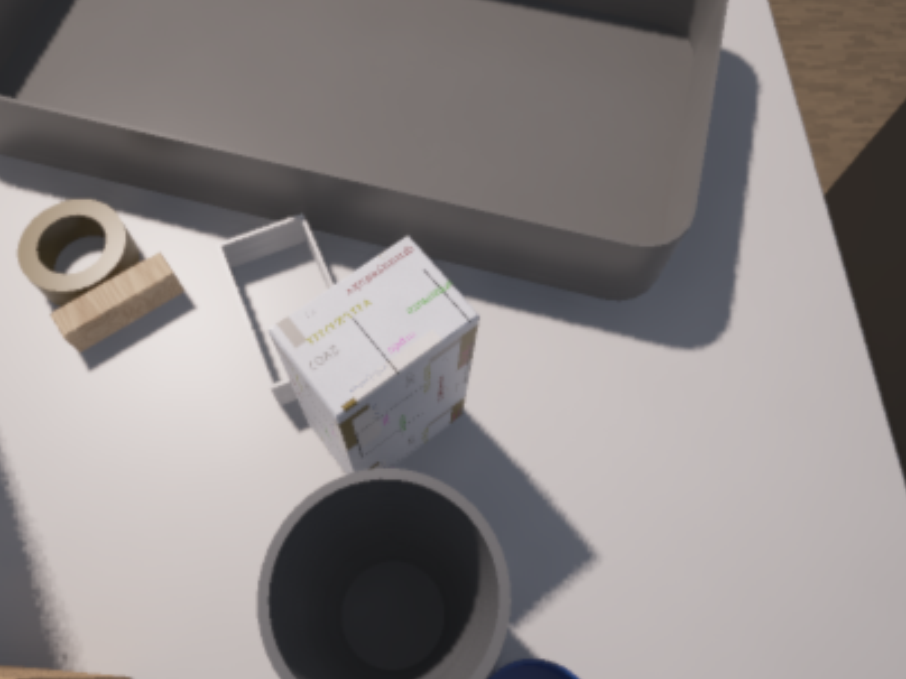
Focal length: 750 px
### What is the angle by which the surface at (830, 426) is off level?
~0°

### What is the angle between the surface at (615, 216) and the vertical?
~90°

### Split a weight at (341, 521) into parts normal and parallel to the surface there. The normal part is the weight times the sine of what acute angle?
~6°

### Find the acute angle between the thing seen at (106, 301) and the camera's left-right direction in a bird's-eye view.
~37°

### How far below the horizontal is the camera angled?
~66°

